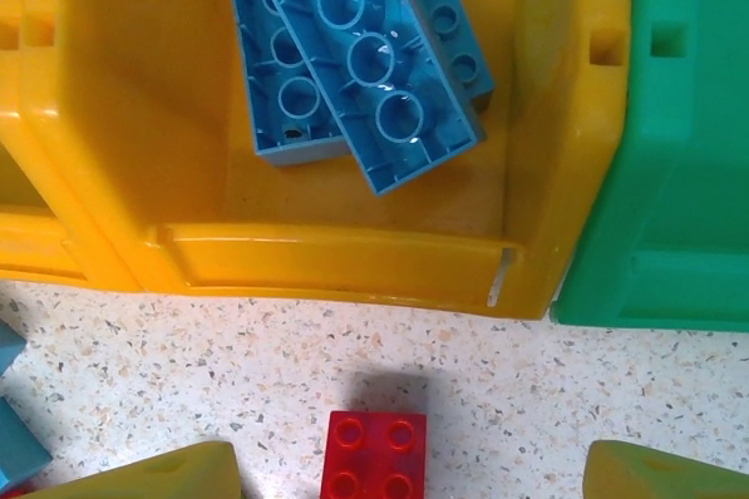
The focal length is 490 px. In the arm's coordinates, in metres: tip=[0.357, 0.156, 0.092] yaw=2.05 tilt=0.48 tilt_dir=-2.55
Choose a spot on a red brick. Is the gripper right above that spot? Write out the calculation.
Red brick: at (370, 485)
Where the gripper would land: (423, 386)
Error right in the picture: about -0.015 m
Error up in the picture: about -0.025 m
Picture right, in the arm's axes = (cos(yaw), sin(yaw)) = (cos(2.05), sin(2.05)) = (-0.461, 0.887)
Picture up, in the arm's axes = (-sin(yaw), cos(yaw)) = (-0.887, -0.461)
Move = error right * picture right + error up * picture up = -0.015 * (-0.461, 0.887) + (-0.025) * (-0.887, -0.461) = (0.029, -0.002) m
New position = tip + move = (0.357, 0.156) + (0.029, -0.002) = (0.386, 0.154) m
Length of the move = sqrt(0.029^2 + (-0.002)^2) = 0.029 m
Lined up (within 0.02 m)? 0.029 >= 0.02, so no
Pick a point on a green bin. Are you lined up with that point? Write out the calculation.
Green bin: at (715, 166)
Where the gripper would land: (423, 386)
Error right in the picture: about 0.100 m
Error up in the picture: about 0.074 m
Picture right, in the arm's axes = (cos(yaw), sin(yaw)) = (cos(2.05), sin(2.05)) = (-0.461, 0.887)
Picture up, in the arm's axes = (-sin(yaw), cos(yaw)) = (-0.887, -0.461)
Move = error right * picture right + error up * picture up = 0.100 * (-0.461, 0.887) + 0.074 * (-0.887, -0.461) = (-0.112, 0.055) m
New position = tip + move = (0.357, 0.156) + (-0.112, 0.055) = (0.245, 0.211) m
Length of the move = sqrt((-0.112)^2 + 0.055^2) = 0.125 m
Lined up (within 0.02 m)? 0.125 >= 0.02, so no
